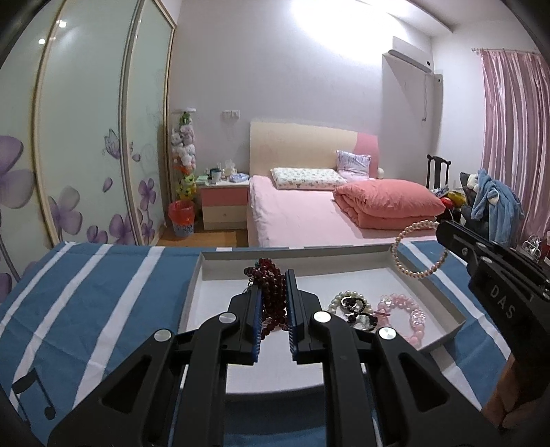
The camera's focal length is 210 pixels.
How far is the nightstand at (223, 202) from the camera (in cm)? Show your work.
Physical size ≈ 46.6 cm
Edges: (223, 180), (225, 229)
Size in pixels = √((225 - 223)² + (229 - 180)²) = 49 px
Depth = focal length × physical size / size in pixels = 210 × 46.6 / 49 = 199.7 cm
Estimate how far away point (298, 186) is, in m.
1.79
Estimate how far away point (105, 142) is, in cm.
90.5
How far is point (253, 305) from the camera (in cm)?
8.4
